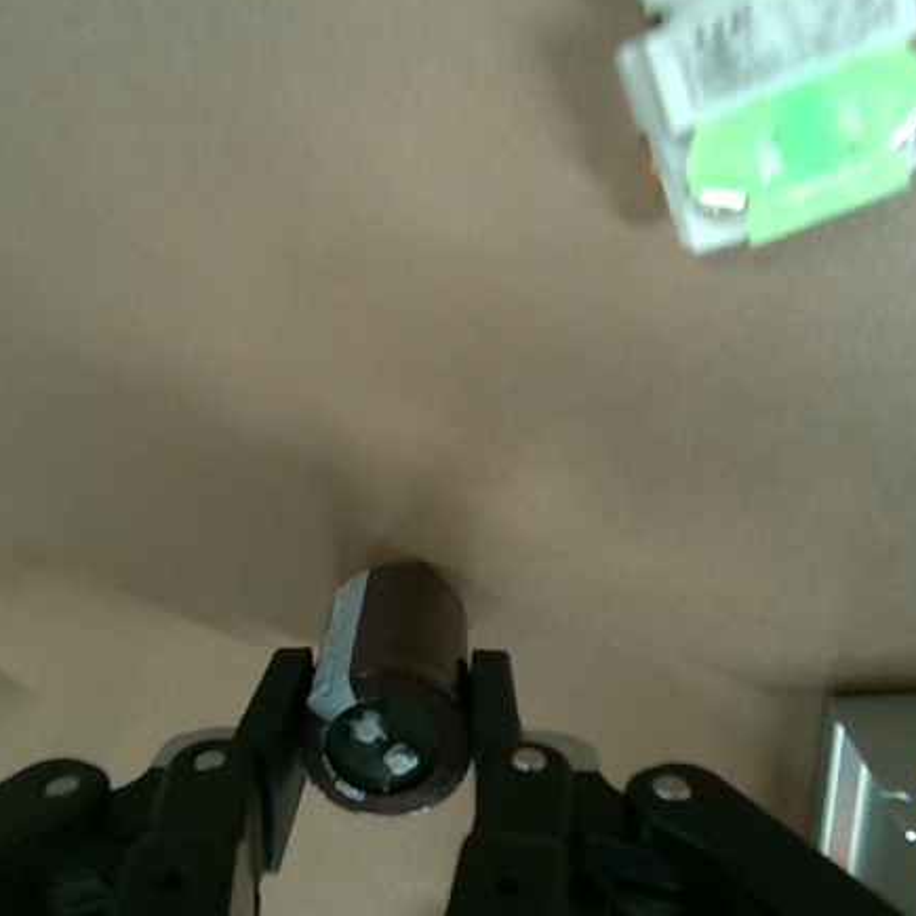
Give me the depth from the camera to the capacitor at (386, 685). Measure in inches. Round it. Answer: about 5 in
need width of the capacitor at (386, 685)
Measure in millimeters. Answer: about 28 mm
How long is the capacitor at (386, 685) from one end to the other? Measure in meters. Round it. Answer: about 0.05 m
